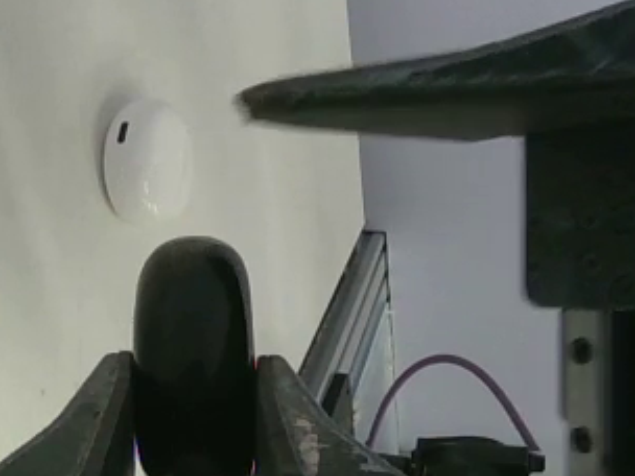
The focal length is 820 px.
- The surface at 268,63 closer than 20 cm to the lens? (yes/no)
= no
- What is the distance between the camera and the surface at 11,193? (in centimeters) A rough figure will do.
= 24
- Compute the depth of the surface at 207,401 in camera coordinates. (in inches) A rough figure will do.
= 5
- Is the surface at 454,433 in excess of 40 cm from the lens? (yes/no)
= yes
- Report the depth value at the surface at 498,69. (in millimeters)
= 141
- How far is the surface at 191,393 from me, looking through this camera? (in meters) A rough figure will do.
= 0.13
